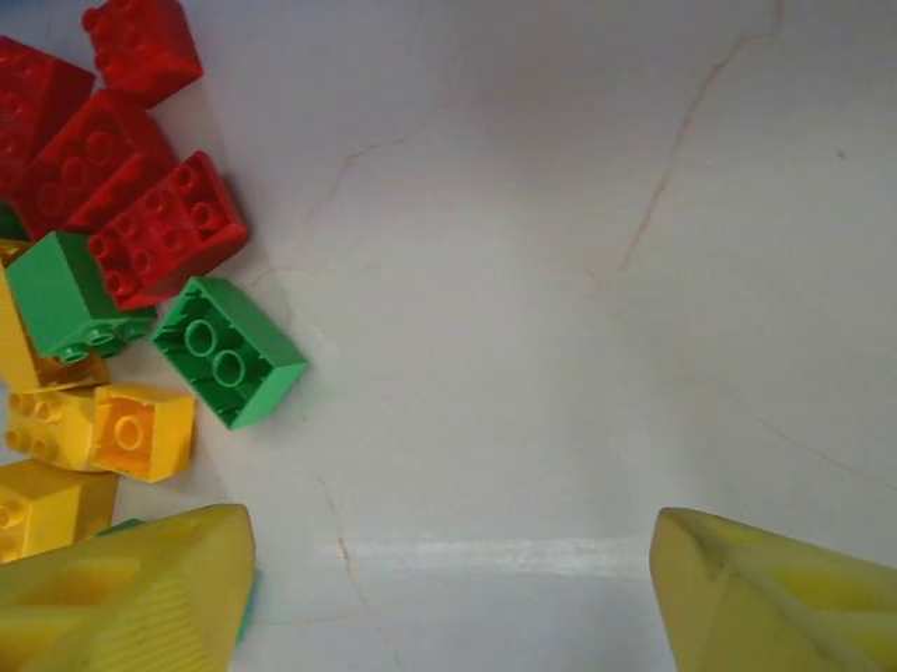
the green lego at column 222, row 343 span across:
36 millimeters.
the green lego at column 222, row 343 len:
52 millimeters.
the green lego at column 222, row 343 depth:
196 millimeters.
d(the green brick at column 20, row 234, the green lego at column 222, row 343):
115 millimeters.
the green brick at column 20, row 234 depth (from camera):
230 millimeters.
